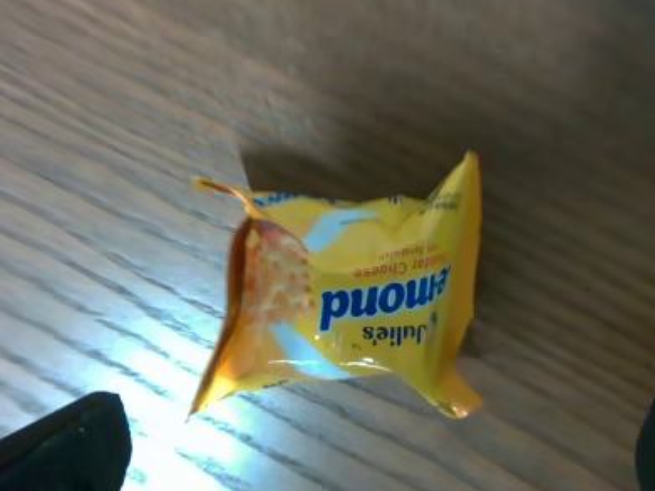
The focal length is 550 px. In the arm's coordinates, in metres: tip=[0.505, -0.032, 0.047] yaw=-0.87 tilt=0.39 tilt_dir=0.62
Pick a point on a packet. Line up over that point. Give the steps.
Packet: pixel (350, 272)
Spot straight below the gripper: (372, 385)
Gap right in the picture ≈ -0.005 m
Gap up in the picture ≈ 0.024 m
Picture right, in the arm's axes = (cos(yaw), sin(yaw)) = (cos(-0.87), sin(-0.87)) = (0.645, -0.764)
Picture up, in the arm's axes = (-sin(yaw), cos(yaw)) = (0.764, 0.645)
Move = gap right × picture right + gap up × picture up = -0.005 × (0.645, -0.764) + 0.024 × (0.764, 0.645) = (0.015, 0.019) m
Target = tip + move = (0.505, -0.032) + (0.015, 0.019) = (0.520, -0.013) m
Distance to move = √(0.015² + 0.019²) = 0.024 m
Lined up before the move (within 0.02 m)? 0.024 ≥ 0.02, so no
